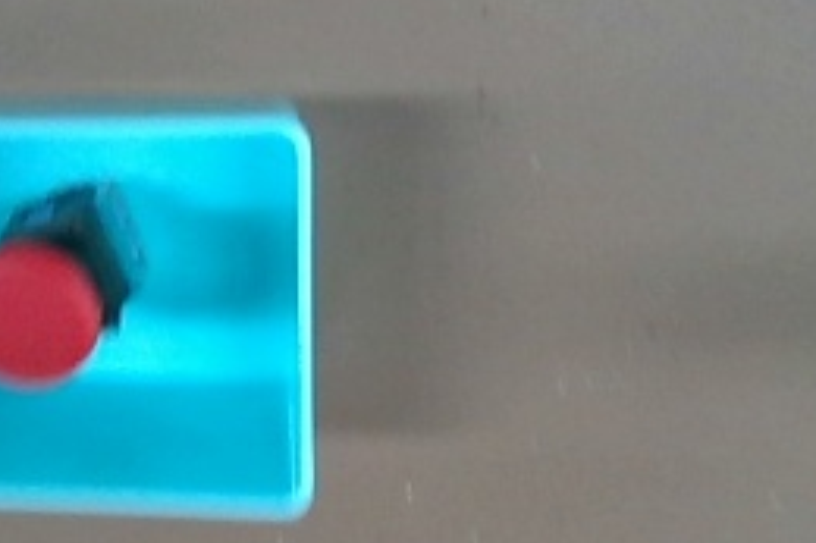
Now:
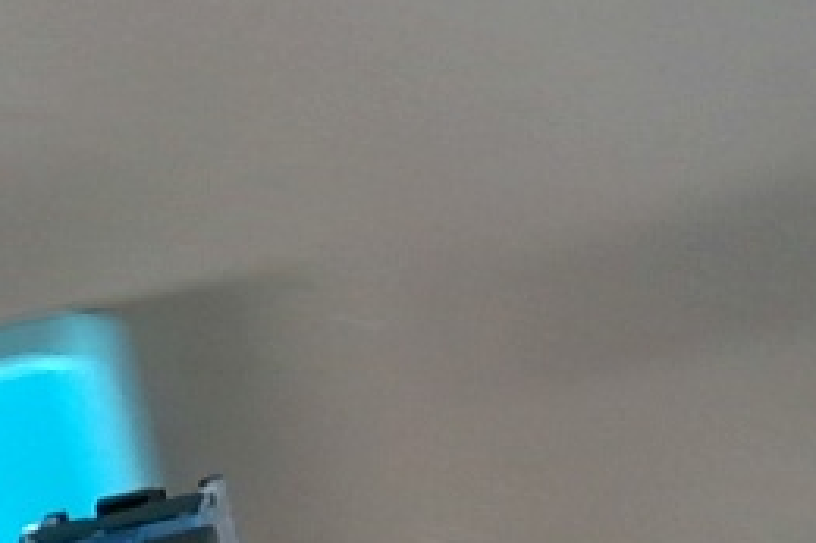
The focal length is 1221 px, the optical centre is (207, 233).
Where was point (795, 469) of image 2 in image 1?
out of view
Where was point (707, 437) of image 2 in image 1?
out of view
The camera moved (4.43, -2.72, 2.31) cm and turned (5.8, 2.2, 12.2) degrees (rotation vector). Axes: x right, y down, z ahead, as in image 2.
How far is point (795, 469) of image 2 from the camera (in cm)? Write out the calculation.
Same point in image 1: out of view, so can't triangulate
Depth ≈ 34.8 cm
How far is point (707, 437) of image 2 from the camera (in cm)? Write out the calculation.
Same point in image 1: out of view, so can't triangulate
Depth ≈ 34.8 cm
